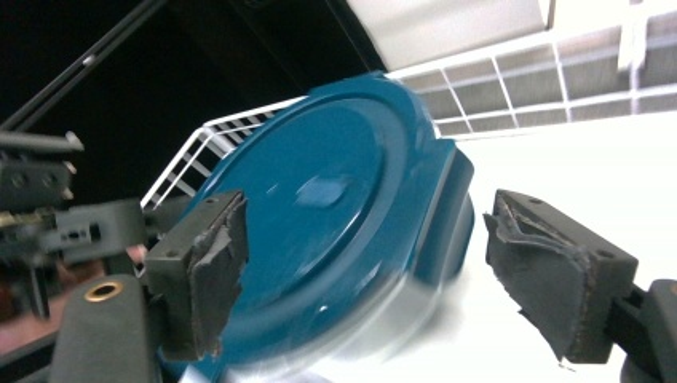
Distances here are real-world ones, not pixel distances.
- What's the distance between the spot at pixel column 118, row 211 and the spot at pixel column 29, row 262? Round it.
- 5 cm
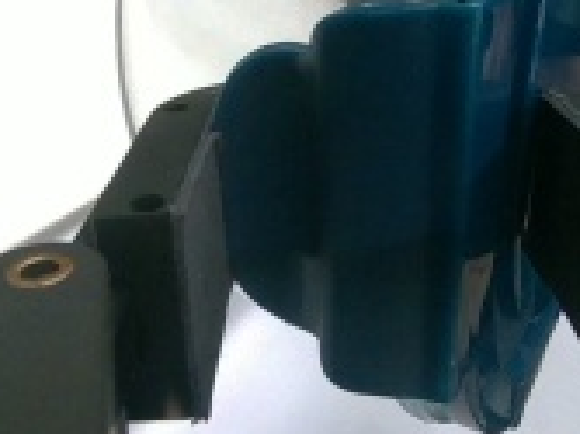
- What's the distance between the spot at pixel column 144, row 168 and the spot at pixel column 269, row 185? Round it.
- 2 cm
